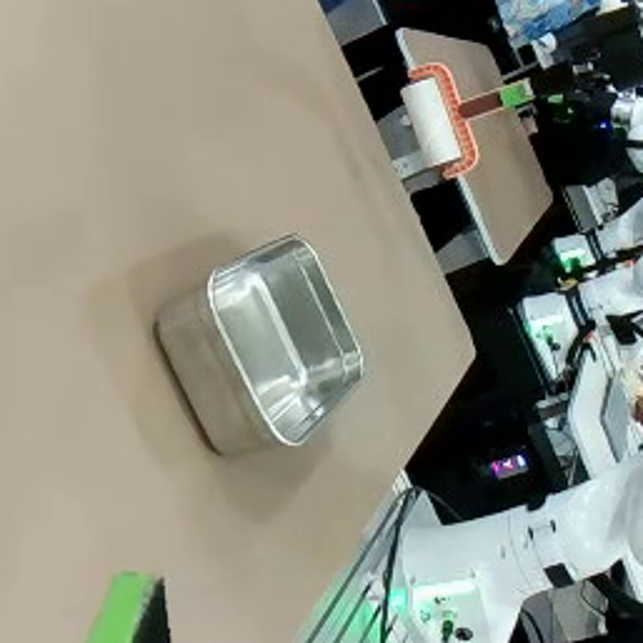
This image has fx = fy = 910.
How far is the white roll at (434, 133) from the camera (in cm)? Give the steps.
Physical span ≈ 10.3 cm
Endpoints: (417, 81), (445, 164)
Apparent span = √((445 - 417)² + (164 - 81)²) = 88 px
Depth = focal length × physical span / apparent span = 910 × 10.3 / 88 = 106.5 cm
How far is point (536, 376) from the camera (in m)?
2.157
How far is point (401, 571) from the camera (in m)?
1.084
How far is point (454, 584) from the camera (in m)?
1.065
